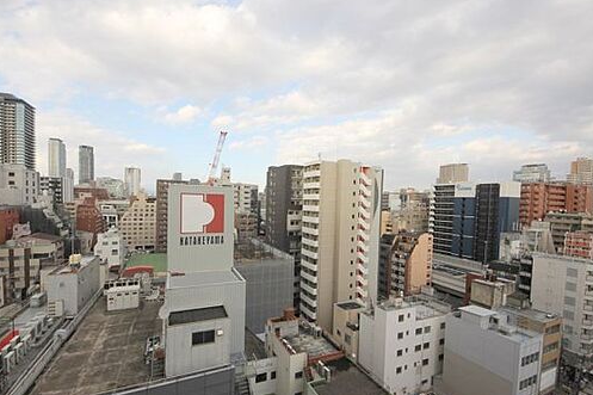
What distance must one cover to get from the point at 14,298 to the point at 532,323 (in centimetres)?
6547

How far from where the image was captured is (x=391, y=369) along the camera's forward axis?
89.8ft

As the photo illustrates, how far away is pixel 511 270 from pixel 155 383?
4952 centimetres

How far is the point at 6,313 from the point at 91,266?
25273 mm

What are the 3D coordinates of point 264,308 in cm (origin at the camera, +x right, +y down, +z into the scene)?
(-369, 1259, 3323)

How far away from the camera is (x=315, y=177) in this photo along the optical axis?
41.4 metres

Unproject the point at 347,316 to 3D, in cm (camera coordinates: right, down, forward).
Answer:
(545, 1302, 3256)

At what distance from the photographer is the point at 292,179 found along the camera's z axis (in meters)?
50.9

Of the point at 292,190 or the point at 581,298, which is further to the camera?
the point at 292,190

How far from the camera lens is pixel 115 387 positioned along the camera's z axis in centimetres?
1197

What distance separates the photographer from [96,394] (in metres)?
11.1

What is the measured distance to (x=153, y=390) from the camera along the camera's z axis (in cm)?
1167

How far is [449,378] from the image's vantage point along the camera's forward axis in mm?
28097

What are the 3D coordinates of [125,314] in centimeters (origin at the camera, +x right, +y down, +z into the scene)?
(-1205, 830, 2013)

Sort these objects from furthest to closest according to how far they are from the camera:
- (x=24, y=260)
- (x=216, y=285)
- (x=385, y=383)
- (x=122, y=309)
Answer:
(x=24, y=260)
(x=385, y=383)
(x=122, y=309)
(x=216, y=285)

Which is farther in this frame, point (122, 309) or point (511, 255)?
point (511, 255)

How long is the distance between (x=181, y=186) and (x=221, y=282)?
6.20 metres

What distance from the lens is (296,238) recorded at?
46329 mm

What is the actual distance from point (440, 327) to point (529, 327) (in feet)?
23.9

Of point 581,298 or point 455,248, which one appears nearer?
point 581,298

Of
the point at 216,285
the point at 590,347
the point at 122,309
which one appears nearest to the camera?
the point at 216,285

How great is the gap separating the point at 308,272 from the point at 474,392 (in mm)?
20922

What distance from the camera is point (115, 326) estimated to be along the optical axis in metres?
18.1
